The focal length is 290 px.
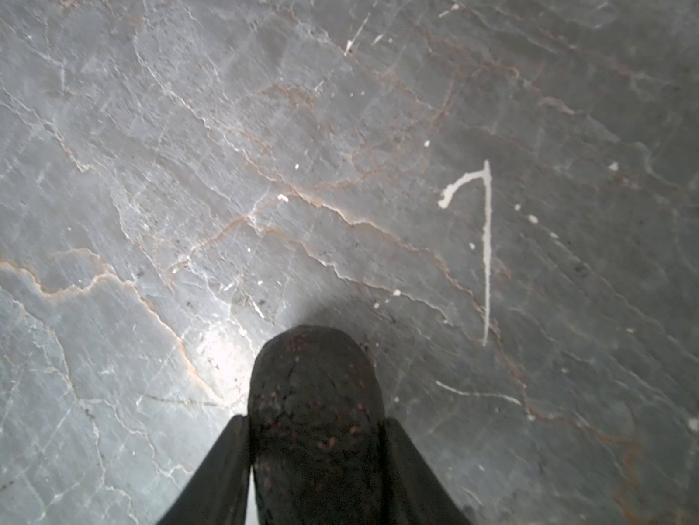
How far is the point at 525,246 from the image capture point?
4.83 inches

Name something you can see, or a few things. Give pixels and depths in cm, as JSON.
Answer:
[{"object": "dark speckled avocado", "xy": [316, 386], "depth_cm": 8.2}]

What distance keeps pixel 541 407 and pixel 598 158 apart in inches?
3.60

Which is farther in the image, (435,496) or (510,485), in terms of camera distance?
(510,485)

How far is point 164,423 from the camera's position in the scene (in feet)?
0.41

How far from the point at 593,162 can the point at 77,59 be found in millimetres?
234

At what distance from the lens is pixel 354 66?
0.413 ft

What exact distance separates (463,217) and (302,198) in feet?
0.22

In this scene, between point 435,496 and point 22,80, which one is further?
point 22,80

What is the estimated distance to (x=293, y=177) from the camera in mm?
126

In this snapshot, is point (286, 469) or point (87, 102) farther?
point (87, 102)

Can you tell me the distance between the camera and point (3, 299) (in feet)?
0.43

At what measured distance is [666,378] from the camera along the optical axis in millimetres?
121

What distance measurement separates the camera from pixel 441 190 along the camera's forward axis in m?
0.12

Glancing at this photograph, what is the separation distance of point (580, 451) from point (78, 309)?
0.22 m

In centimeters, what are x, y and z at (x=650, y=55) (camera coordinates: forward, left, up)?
(12.3, -11.1, 7.2)

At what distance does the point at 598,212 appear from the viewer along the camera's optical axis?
0.401ft

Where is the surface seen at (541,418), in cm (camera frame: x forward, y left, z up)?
(12.2, -7.3, -5.6)
